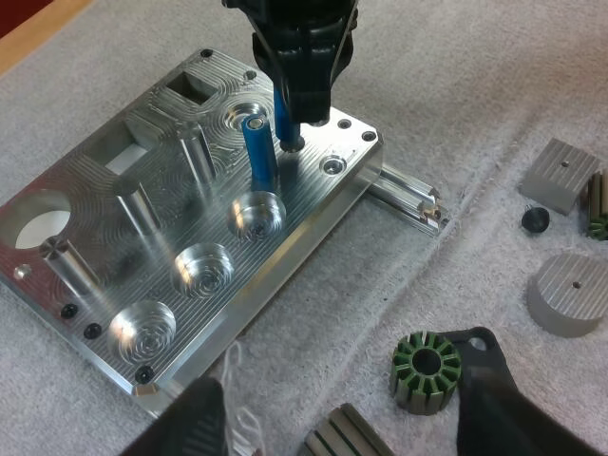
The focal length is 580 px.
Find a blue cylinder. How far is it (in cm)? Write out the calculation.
Pixel: (256, 125)
Opposite edges: (247, 150), (273, 145)
Apparent size = sqrt((273 - 247)**2 + (150 - 145)**2) = 26 px
True size ~ 1.7 cm
Depth = focal length * true size / apparent size = 580 * 1.7 / 26 = 37.9 cm
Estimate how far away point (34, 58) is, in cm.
55.7
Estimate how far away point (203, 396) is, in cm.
9.6
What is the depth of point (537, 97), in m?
0.49
